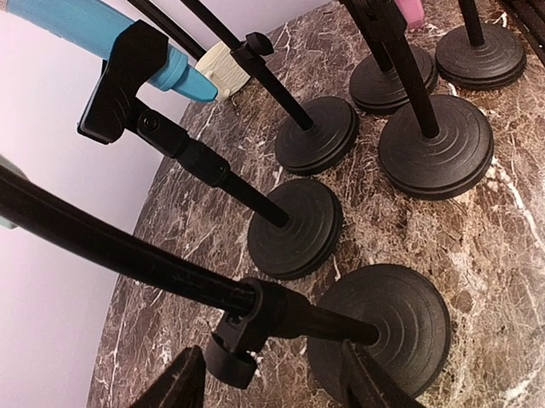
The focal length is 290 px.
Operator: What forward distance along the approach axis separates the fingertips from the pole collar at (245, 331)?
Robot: 1.0 cm more.
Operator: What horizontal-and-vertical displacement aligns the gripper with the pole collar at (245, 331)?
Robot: Go 1.0 cm to the left and 0.4 cm up.
